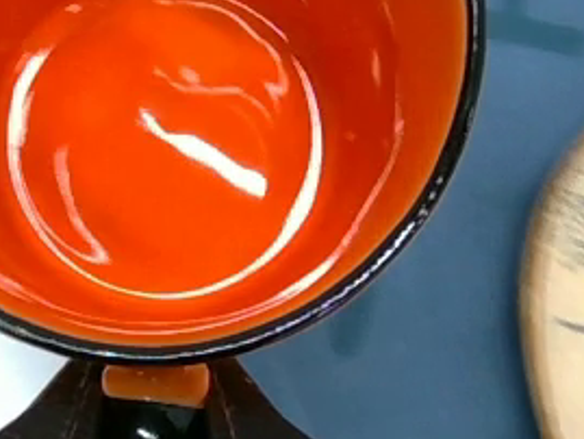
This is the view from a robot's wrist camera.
What distance is point <294, 207> from the camera at?
Around 15.9cm.
what is distance of the orange cup @ <150, 118> to the camera
Around 15.8cm.
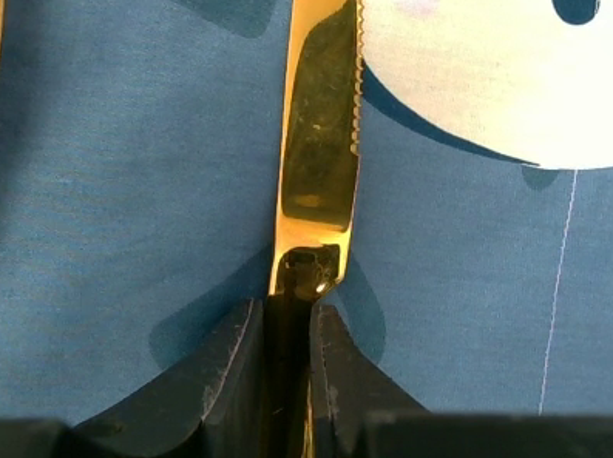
What distance is point <548, 349> from the camera at?
Around 17.0cm.
what is distance of the dark blue mouse-print cloth @ <132, 176> to the camera
Around 13.8cm.
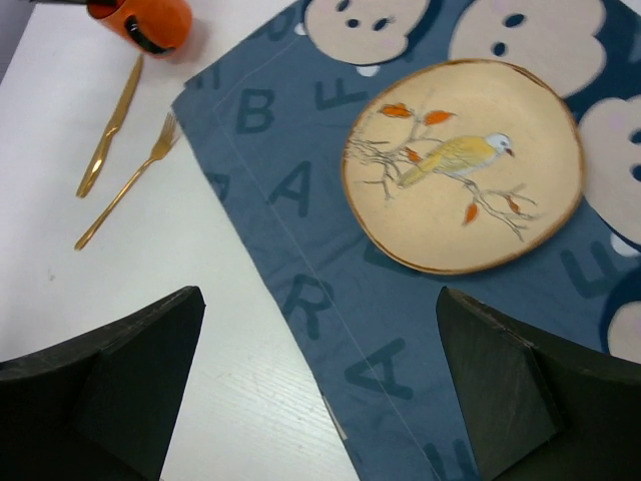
What distance is the plate @ <466, 165> from the camera at?
Around 35.4cm.
what is distance of point <47, 119> to the camera
Around 58.3cm.
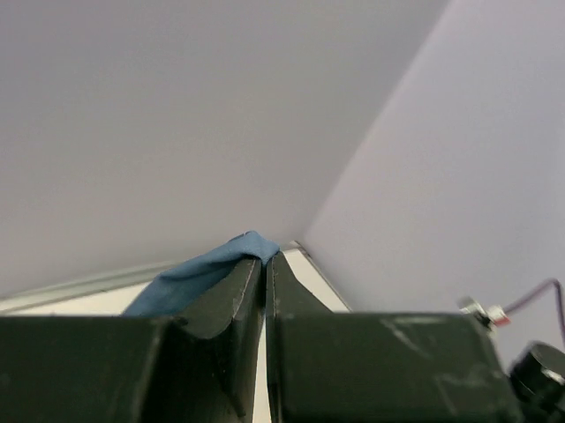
What distance is point <458, 165> from the camera at?
Around 83.0cm.
what is distance of point <493, 162> to the camera
Around 77.4cm.
